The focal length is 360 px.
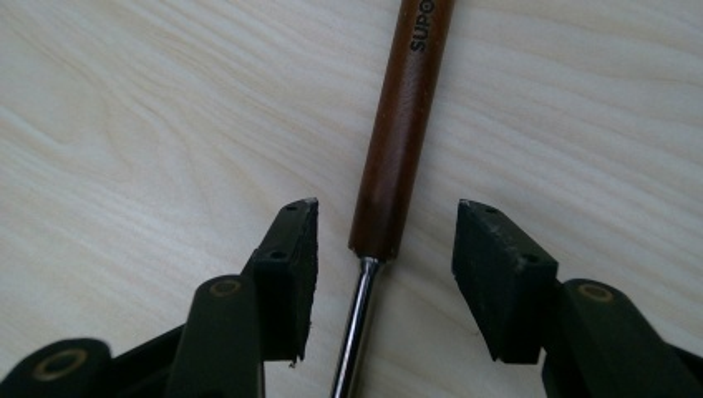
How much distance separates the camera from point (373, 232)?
0.121m

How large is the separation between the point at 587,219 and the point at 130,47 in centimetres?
18.8

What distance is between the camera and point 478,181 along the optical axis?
0.425ft

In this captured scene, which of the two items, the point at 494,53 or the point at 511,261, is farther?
the point at 494,53

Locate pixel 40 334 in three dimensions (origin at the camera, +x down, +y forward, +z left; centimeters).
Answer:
(5.7, 14.9, 12.9)

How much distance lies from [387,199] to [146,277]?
0.335 ft

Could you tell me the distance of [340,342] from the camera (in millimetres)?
135

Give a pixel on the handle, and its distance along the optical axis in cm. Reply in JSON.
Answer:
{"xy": [402, 125], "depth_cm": 12.0}

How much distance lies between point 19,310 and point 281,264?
0.507 ft

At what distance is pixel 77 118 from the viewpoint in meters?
0.149

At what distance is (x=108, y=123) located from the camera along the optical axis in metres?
0.147

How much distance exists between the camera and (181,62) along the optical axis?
144 mm

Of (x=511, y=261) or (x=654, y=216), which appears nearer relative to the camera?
(x=511, y=261)

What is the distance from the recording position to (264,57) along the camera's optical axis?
0.459 feet

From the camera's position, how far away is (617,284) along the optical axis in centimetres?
12.3

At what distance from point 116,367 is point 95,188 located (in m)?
0.118

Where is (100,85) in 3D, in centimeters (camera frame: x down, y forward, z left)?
(-4.7, 14.8, 10.4)

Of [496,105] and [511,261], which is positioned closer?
[511,261]
